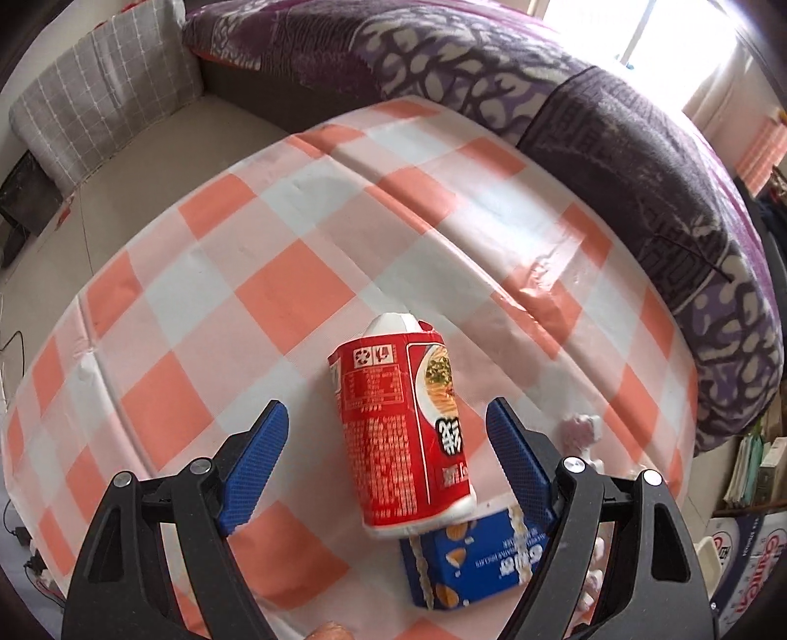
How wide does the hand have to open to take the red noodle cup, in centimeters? 5.0 cm.
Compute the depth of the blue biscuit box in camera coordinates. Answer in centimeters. 11.4 cm.
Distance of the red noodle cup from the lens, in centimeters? 12.6 cm.
